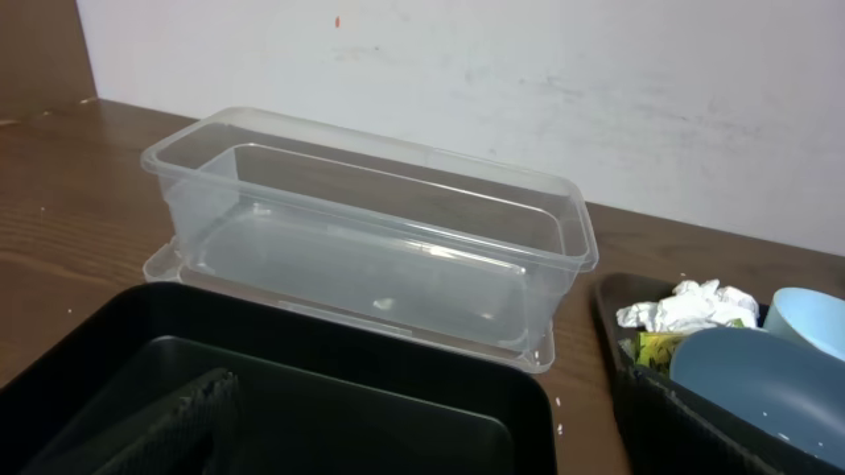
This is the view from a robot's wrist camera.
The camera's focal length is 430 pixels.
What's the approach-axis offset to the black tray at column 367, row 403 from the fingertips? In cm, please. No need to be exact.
13cm
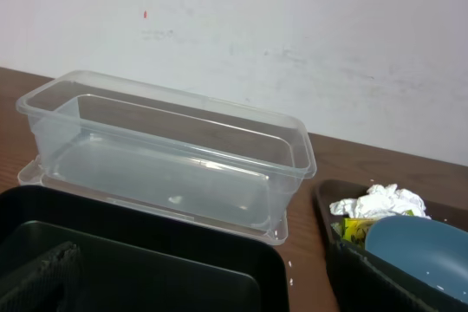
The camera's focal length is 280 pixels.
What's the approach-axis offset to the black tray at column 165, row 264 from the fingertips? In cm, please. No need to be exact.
13cm
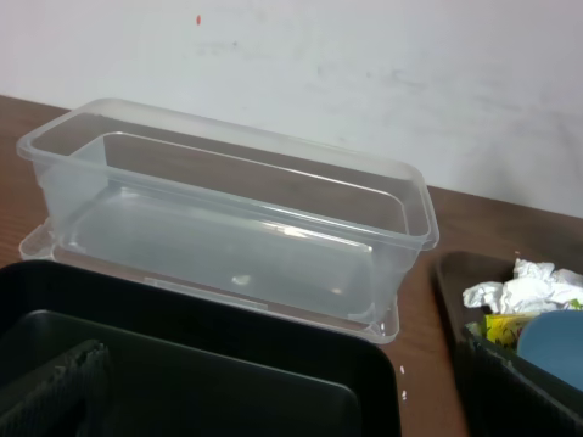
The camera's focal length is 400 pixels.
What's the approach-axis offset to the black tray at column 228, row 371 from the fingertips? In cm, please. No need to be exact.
13cm
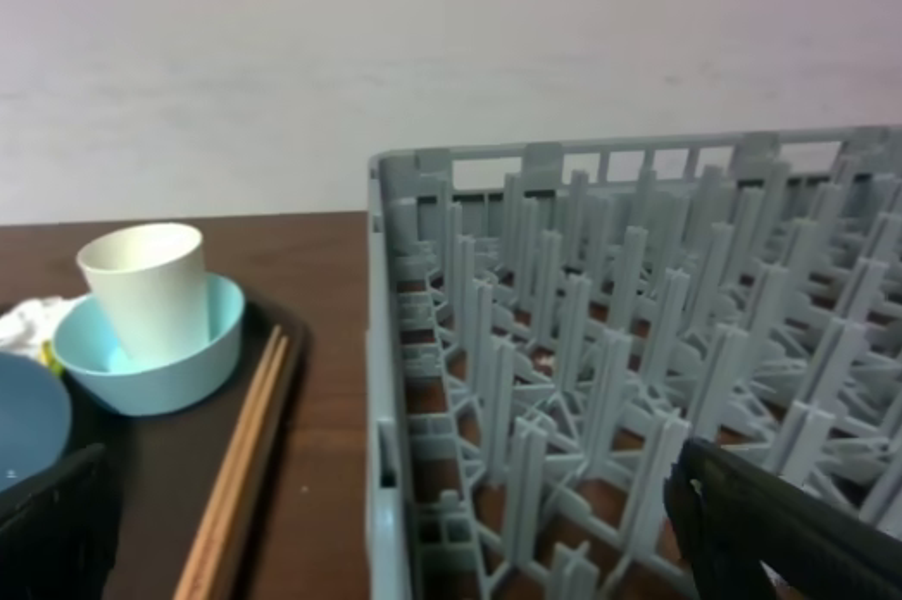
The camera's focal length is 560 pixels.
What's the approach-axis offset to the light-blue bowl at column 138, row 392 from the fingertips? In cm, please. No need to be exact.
20cm
